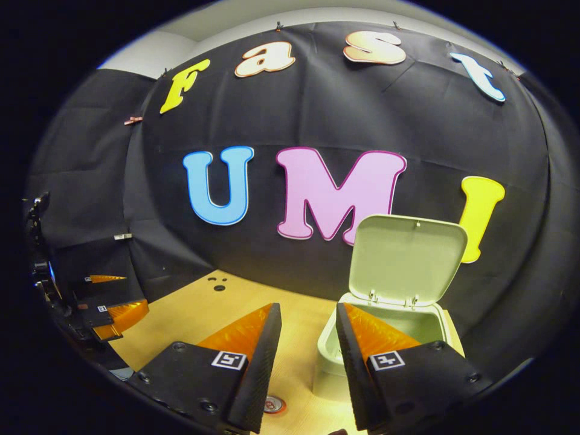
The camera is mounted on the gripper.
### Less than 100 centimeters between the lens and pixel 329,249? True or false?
true

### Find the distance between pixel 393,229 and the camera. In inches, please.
Close to 10.3 inches.

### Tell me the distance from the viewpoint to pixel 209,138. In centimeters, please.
Roughly 58.8 centimeters.

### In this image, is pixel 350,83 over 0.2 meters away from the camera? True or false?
true

